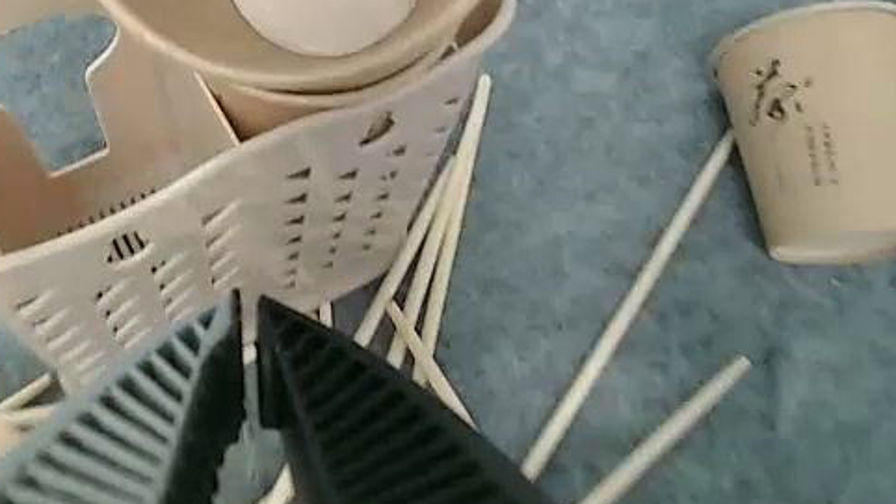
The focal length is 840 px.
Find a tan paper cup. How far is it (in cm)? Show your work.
Pixel: (818, 79)
Endpoints: (808, 8), (832, 262)
Size in pixels = √((832 - 808)² + (262 - 8)²) = 255 px
Physical size ≈ 10.2 cm
Depth = focal length × physical size / size in pixels = 840 × 10.2 / 255 = 33.6 cm
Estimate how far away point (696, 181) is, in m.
0.35
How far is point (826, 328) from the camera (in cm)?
32.8
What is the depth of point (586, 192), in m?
0.35
